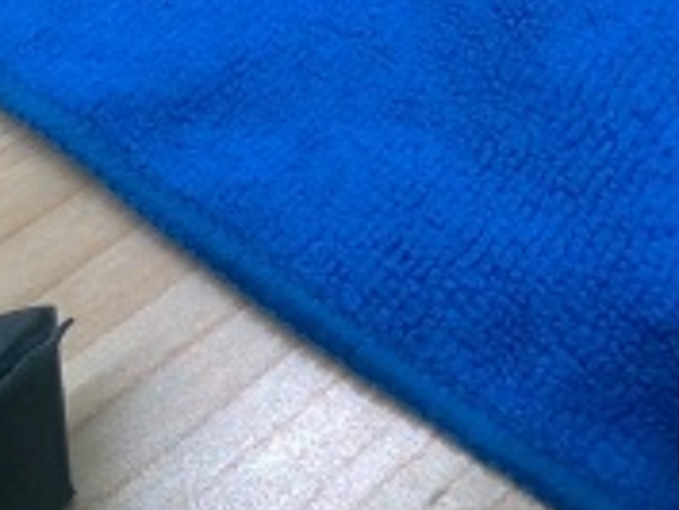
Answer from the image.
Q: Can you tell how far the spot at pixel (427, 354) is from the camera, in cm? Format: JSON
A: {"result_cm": 10.9}
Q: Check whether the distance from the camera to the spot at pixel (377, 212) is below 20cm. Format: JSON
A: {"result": true}
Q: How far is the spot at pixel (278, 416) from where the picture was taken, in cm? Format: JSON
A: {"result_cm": 10.5}
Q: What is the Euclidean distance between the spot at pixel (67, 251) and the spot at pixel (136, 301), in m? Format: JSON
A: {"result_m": 0.013}
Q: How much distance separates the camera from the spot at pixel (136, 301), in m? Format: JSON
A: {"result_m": 0.112}
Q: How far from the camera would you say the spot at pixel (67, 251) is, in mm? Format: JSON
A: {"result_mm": 116}
